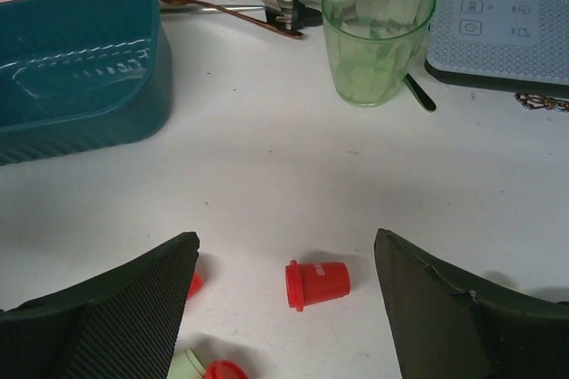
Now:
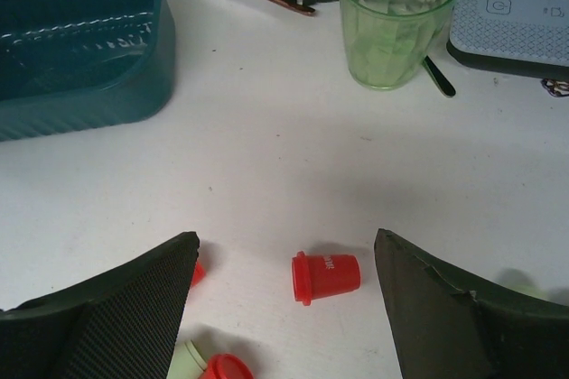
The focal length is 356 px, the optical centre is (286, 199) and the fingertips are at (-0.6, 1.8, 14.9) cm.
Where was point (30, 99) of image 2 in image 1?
[35, 124]
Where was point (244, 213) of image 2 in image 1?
[239, 225]
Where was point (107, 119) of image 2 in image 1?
[108, 140]
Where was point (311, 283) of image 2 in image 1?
[303, 290]
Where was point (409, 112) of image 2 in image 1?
[393, 126]
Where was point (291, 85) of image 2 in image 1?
[281, 104]
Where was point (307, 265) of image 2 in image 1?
[299, 273]
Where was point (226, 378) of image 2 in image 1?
out of view
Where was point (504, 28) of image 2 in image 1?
[476, 48]
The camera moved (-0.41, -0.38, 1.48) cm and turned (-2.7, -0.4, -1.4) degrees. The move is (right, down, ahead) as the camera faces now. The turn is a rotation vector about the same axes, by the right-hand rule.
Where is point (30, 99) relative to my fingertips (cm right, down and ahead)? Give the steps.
Match in image 1: (35, 124)
Lens distortion: small
With the camera's turn undone = (35, 124) rotated by (2.7, 0.4, 1.4) degrees = (38, 101)
Disparity in x = 38 - 30 = 8 px, too small to triangulate
Depth ≈ 26.5 cm
Right of the camera ≈ -19.3 cm
Down from the camera ≈ -7.5 cm
Offset = (right, down, depth) - fingertips = (-19.3, -7.5, 26.5) - (-0.6, 1.8, 14.9) = (-18.7, -9.3, 11.6) cm
Between the fingers? no
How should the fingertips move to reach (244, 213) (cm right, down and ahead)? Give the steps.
Match in image 1: (239, 225)
Lens distortion: small
With the camera's turn undone = (239, 225) rotated by (2.7, 0.4, 1.4) degrees = (241, 207)
Disparity in y = 207 - 213 = -6 px, too small to triangulate
Depth ≈ 28.1 cm
Right of the camera = (x - centre x) · depth / focal length = (244 - 286) · 28.1 / 356 = -3.3 cm
Down from the camera = (y - centre y) · depth / focal length = (213 - 199) · 28.1 / 356 = 1.1 cm
Offset = (right, down, depth) - fingertips = (-3.3, 1.1, 28.1) - (-0.6, 1.8, 14.9) = (-2.7, -0.7, 13.2) cm
Between the fingers? no
